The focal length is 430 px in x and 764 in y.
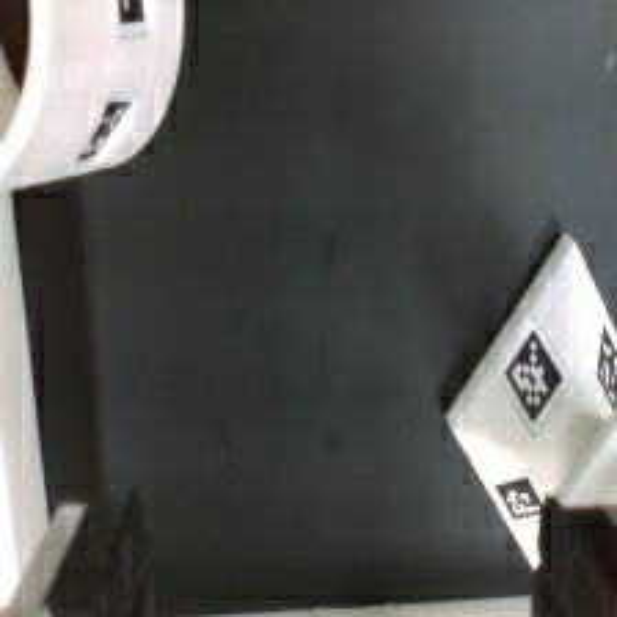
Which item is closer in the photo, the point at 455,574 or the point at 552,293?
the point at 552,293

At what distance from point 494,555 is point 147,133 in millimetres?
246

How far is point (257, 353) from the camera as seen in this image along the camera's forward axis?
0.238m

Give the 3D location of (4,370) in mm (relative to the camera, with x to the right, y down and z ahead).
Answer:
(-153, 19, 216)

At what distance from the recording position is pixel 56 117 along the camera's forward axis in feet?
0.400

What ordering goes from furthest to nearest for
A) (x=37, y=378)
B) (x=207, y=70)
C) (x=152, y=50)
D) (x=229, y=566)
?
(x=229, y=566) → (x=37, y=378) → (x=207, y=70) → (x=152, y=50)

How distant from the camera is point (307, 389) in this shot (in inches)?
9.62

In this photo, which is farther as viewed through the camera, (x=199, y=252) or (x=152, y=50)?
(x=199, y=252)

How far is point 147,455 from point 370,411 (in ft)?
0.415

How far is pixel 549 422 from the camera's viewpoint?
0.235 m

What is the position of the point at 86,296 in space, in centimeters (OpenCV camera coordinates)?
(-11.6, -0.2, 22.4)

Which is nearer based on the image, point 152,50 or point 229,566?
point 152,50

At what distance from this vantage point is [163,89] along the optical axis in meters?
0.196

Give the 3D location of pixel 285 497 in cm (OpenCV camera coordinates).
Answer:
(-1.6, 6.4, 25.7)

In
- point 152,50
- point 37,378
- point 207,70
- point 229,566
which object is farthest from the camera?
point 229,566

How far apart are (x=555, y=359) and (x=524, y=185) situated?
54 mm

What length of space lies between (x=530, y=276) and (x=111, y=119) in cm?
21.3

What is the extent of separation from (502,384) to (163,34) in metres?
0.196

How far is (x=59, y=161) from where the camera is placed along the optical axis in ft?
0.449

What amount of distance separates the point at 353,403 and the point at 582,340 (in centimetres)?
12.3

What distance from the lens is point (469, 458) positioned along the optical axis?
0.856 feet

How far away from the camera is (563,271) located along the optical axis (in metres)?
0.233

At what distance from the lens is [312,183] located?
0.729ft
